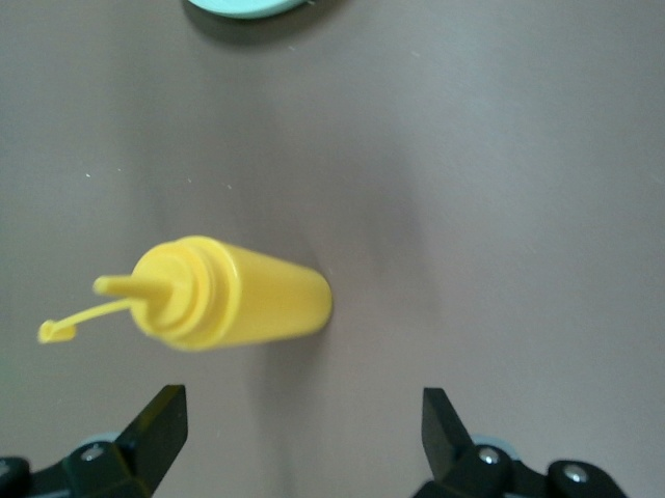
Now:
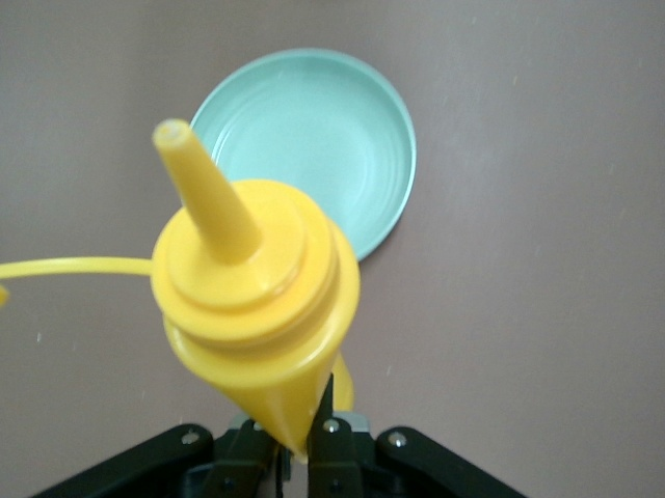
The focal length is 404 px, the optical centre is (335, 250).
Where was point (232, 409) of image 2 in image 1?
[275, 155]
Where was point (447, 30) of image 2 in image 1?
out of view
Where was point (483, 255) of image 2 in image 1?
out of view
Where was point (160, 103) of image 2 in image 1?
out of view
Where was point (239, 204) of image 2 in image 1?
moved
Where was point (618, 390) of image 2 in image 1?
out of view
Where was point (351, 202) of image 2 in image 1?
out of view
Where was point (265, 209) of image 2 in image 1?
moved
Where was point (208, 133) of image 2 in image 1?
out of view
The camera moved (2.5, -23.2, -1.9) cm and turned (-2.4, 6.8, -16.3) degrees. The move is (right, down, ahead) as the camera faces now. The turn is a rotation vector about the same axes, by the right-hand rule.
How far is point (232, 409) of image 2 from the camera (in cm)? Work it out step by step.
Same point in image 1: (275, 155)
Lens distortion: small
With the camera's turn undone = (275, 155) rotated by (2.4, -6.8, 16.3) degrees = (257, 115)
Disparity in y = 115 - 409 = -294 px
Pixels from centre = 115 - 250 = -135 px
Depth = (focal length · move down - pixels from centre · move ahead) / disparity = (404 · (-23.2) - (-135) · (-1.9)) / (-294) = (-9372.8 - 256.5) / (-294) = -9629.3 / (-294) = 32.8 cm
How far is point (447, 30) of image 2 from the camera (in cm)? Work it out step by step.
Same point in image 1: out of view, so can't triangulate
Estimated depth ≈ 35.7 cm
